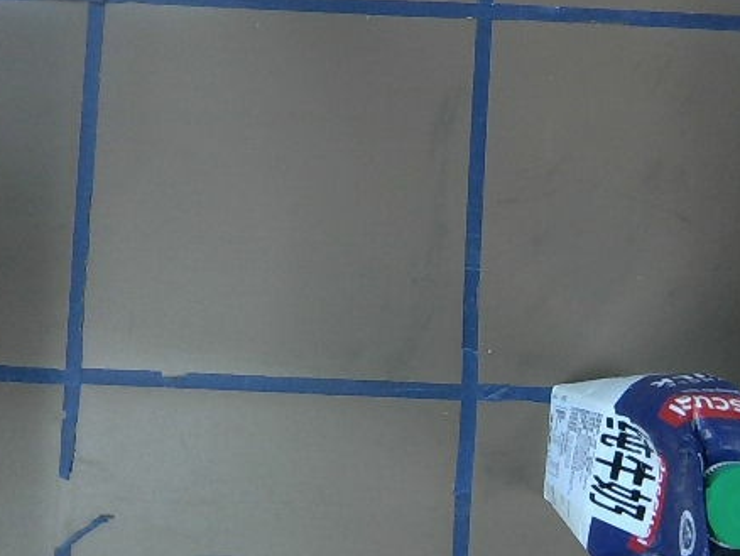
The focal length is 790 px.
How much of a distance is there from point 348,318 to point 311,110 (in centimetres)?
13.0

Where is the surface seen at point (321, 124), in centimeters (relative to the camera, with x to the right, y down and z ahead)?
(-3.0, -9.5, 48.9)

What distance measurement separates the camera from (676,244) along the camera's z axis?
0.476 meters

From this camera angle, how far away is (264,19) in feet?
1.615

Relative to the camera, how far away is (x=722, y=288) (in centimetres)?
47.4

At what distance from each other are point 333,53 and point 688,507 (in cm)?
33.3

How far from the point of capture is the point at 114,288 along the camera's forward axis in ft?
1.613

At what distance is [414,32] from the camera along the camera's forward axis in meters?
0.488

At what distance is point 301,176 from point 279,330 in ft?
0.314

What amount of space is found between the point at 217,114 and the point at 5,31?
0.462 feet

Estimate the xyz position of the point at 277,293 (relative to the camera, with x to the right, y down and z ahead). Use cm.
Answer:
(-5.6, 0.9, 48.7)

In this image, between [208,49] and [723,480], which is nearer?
[723,480]

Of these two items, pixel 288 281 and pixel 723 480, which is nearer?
pixel 723 480

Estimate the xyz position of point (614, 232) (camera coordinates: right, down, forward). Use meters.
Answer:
(0.151, -0.028, 0.478)

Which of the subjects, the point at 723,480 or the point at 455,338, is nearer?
the point at 723,480

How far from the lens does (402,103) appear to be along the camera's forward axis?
48.7 centimetres

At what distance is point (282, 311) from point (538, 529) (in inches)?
8.10

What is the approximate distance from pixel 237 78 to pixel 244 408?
0.667ft

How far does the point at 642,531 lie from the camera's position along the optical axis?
1.030 feet

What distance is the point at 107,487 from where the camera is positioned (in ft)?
1.602

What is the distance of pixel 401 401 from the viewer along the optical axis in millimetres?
481
